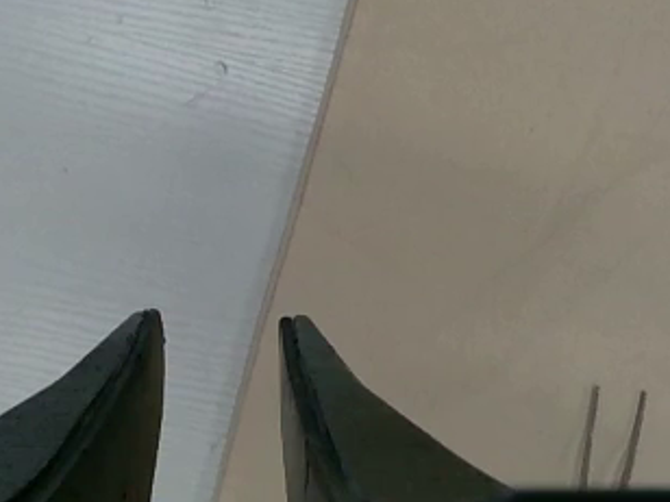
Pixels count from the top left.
Query: I want to know how far the spot at pixel column 3, row 44 is from the camera. (Unit: millimeters)
Result: Looks like 315 mm.
Query: Depth of the spot at pixel column 497, row 103 from the viewer? (Unit: millimeters)
Result: Around 340 mm.
Query: What's the camera depth reading for the spot at pixel column 470, row 148? (Unit: millimeters)
Result: 341 mm or so.
Query: From the camera, how far is the spot at pixel column 658, row 266? (Unit: millimeters)
Result: That's 358 mm.
